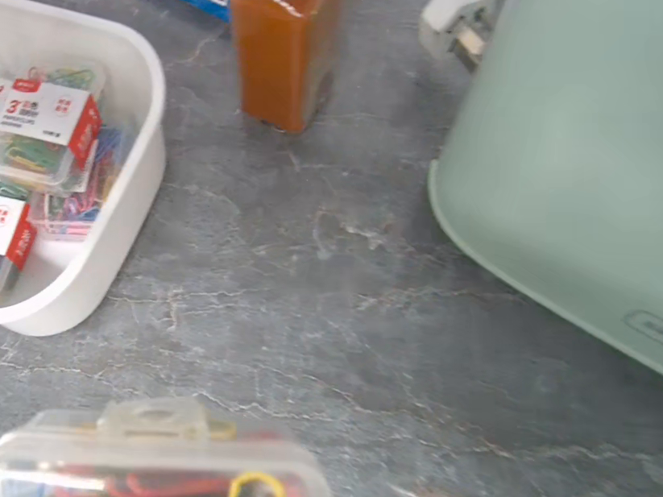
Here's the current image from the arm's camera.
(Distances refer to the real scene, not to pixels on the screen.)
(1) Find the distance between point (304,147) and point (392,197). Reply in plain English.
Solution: I'd say 0.06 m.
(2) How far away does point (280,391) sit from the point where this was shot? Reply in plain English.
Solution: The camera is 0.27 m from point (280,391).
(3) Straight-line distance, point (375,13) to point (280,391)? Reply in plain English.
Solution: Looks like 0.22 m.
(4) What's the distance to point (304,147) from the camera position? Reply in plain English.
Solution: Maybe 0.33 m.
